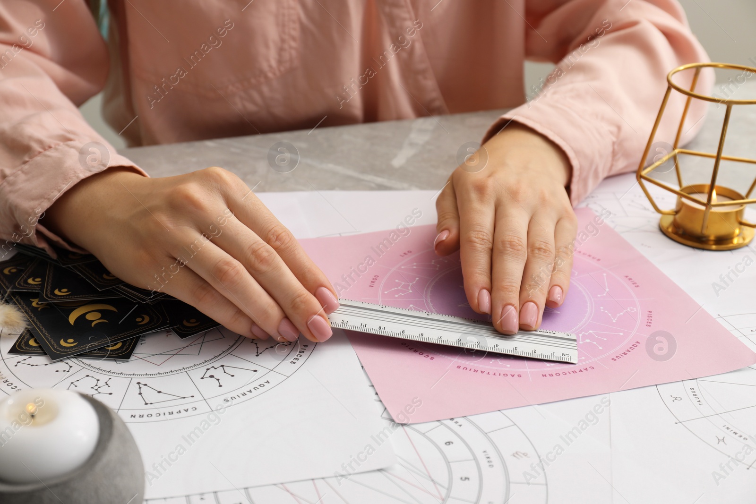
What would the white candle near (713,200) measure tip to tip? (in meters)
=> 0.043 m
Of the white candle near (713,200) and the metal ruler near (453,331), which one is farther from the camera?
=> the white candle
